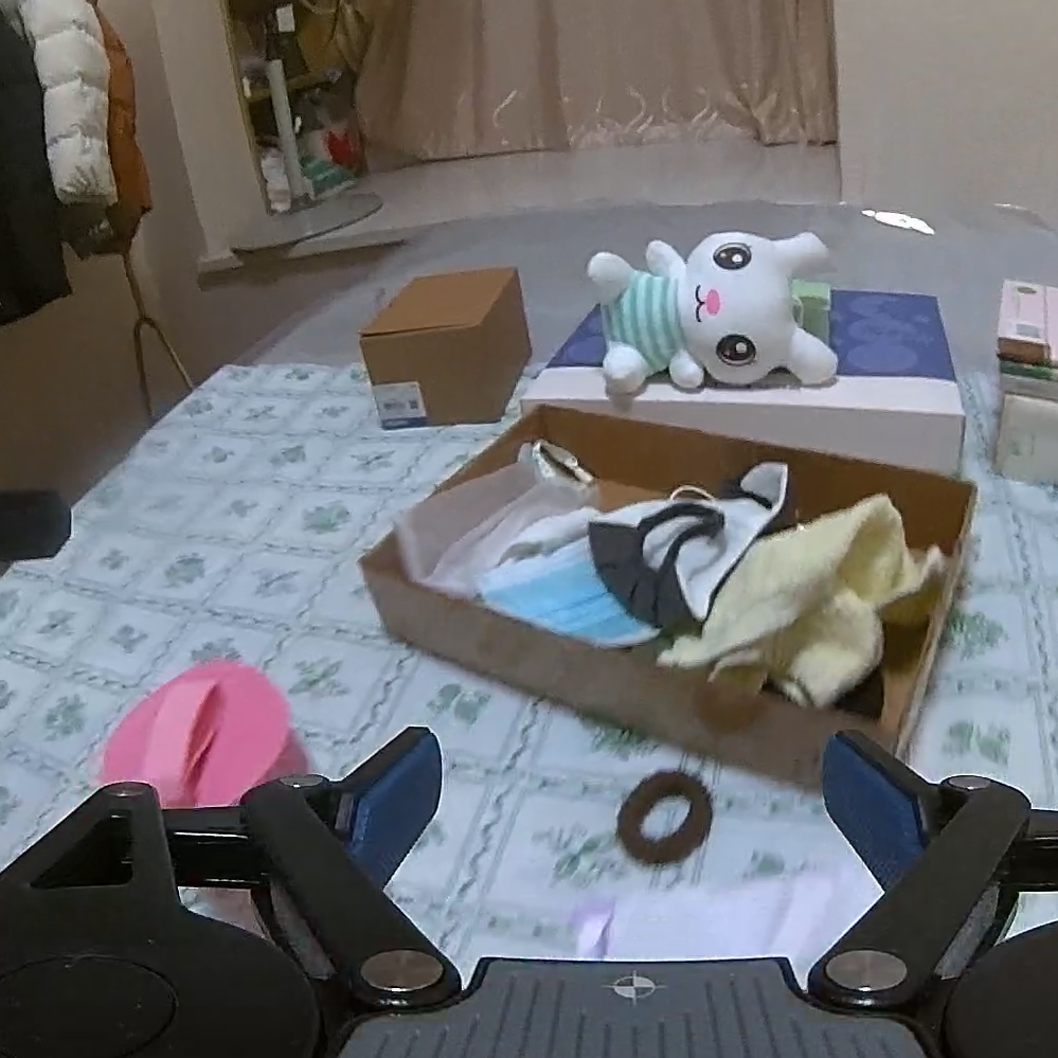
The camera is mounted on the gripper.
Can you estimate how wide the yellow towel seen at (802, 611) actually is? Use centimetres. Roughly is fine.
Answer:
9cm
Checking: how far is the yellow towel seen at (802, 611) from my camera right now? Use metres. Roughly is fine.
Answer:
0.39m
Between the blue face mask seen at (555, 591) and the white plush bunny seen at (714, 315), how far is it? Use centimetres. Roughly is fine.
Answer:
24cm
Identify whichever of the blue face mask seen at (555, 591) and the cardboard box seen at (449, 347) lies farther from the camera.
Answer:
the cardboard box
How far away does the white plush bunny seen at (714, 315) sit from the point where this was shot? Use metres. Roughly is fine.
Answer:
0.56m
